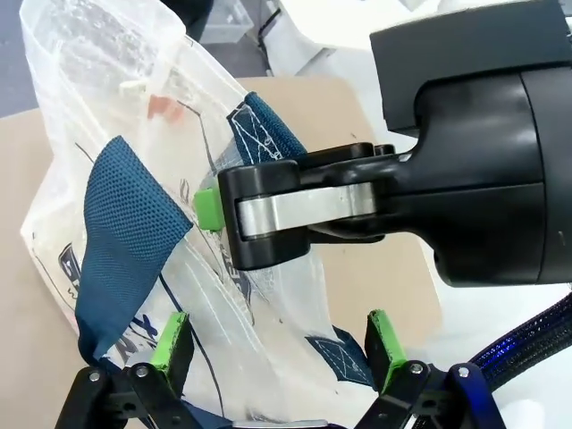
Range to the spot at (255, 67), in inches? Digits only.
66.9

Range to the spot at (58, 324), in inches? Digits only.
11.1

Range to the spot at (12, 244), in inches? Digits only.
10.7

Range to the spot at (314, 40), in inches? Digits only.
25.5

Range to the spot at (333, 248), in inches? Digits only.
20.7

